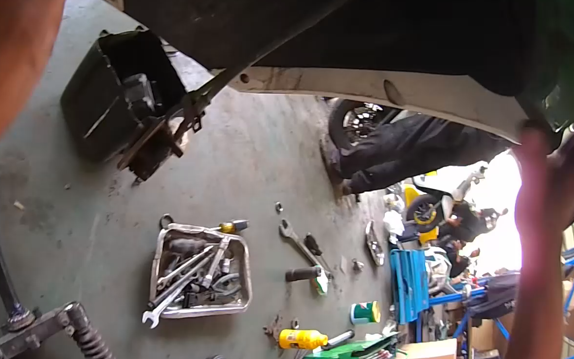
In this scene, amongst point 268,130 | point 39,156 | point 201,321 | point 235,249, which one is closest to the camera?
point 39,156

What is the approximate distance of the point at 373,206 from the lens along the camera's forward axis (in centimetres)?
213.5

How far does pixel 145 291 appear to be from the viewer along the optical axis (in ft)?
1.769

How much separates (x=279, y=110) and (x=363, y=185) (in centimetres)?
66.3

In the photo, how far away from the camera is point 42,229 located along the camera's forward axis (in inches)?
15.27

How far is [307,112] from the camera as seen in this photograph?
1.538 metres

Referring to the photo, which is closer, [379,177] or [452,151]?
[452,151]

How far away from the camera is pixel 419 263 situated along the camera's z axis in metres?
2.339

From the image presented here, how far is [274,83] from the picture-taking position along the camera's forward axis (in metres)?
0.448

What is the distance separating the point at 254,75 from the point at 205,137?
16.62 inches

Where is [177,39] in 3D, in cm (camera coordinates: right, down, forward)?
(-16.1, -21.8, 40.0)

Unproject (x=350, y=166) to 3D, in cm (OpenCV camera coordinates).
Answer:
(31.3, -6.4, 145.7)

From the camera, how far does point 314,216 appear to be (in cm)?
127.5

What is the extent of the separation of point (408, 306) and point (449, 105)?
6.702 ft

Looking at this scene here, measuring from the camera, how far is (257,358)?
0.773 meters

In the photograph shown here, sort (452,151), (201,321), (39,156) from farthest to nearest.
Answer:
(452,151)
(201,321)
(39,156)

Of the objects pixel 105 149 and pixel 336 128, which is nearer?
pixel 105 149

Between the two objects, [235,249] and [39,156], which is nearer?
[39,156]

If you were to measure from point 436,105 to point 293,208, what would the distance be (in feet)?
2.890

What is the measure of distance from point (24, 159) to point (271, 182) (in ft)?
2.597

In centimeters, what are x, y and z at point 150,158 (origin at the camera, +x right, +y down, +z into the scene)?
(-18.5, -2.9, 37.8)

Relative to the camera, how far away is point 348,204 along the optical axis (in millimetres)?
1698

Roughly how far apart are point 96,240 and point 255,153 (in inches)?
25.08
